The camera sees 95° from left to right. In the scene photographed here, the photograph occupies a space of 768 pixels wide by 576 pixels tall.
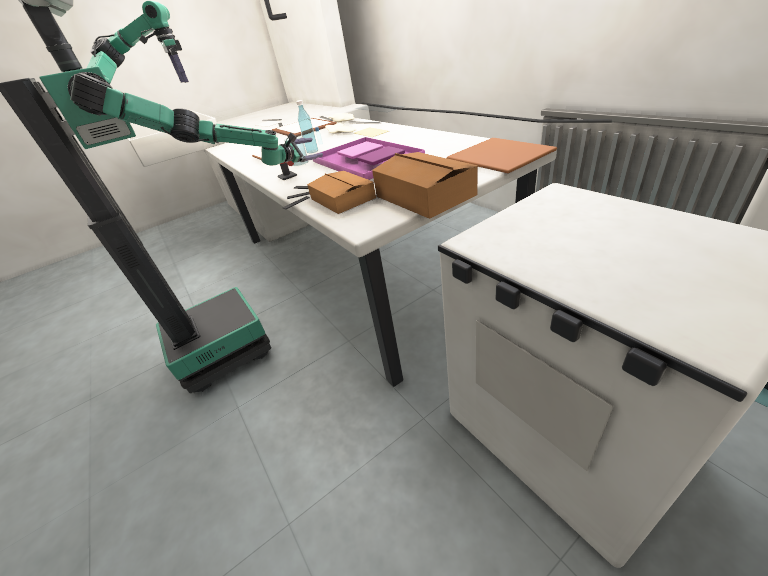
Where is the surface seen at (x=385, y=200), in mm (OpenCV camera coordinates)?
(5, -319, 1285)

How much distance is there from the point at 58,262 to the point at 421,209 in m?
3.769

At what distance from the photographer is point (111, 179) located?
3240mm

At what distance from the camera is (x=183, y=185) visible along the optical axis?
11.788 ft

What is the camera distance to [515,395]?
962 mm

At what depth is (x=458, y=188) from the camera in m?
1.132

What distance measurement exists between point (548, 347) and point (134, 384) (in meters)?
2.004

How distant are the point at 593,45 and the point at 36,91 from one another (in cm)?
227.9

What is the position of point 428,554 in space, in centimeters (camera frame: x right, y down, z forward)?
(13.5, 80.8, 106.7)

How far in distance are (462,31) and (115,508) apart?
307.1 centimetres

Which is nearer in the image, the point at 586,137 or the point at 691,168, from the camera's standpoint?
the point at 691,168

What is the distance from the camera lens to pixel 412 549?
3.554 feet

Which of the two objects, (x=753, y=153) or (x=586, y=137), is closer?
(x=753, y=153)

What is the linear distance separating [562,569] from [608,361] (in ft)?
2.406

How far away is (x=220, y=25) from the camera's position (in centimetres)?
323.1

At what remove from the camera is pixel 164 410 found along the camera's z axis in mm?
1666

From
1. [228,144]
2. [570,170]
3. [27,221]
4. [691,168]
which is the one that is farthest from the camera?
[27,221]

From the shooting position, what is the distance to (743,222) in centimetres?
122.1

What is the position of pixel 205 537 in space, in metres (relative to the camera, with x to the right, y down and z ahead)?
(-0.608, 0.850, 1.199)

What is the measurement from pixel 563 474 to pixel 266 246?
2535mm

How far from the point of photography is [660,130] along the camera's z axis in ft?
5.419

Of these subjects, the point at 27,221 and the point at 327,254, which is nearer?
the point at 327,254

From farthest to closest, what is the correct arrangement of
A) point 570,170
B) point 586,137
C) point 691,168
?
point 570,170 > point 586,137 > point 691,168
